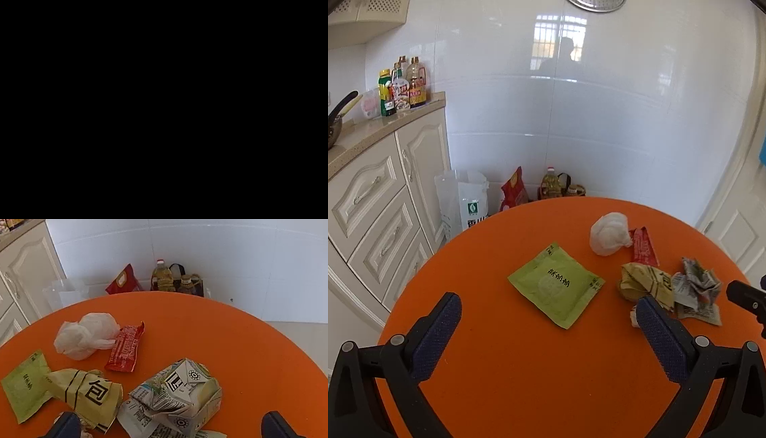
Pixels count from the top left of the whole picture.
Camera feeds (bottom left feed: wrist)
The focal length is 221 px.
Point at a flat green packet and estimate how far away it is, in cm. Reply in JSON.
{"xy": [26, 386], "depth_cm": 22.4}
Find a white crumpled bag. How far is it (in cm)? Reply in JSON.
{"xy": [87, 335], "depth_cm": 23.3}
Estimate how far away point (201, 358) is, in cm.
23.8
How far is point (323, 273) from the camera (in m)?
0.90
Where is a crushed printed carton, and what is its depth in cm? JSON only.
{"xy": [177, 397], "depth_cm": 16.9}
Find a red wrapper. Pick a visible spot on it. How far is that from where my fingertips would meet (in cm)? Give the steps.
Where the fingertips would meet: at (170, 411), depth ≈ 12.9 cm
Red wrapper: at (126, 347), depth ≈ 24.9 cm
Ahead = object depth − fingertip depth = 24.9 − 12.9 = 12.0 cm
Right of the fingertips ≈ -4.9 cm
Down from the fingertips ≈ -4.0 cm
Straight-line distance = √(ahead² + right² + down²) = √(12.0² + (-4.9)² + (-4.0)²) = 13.6 cm
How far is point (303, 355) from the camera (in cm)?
22.7
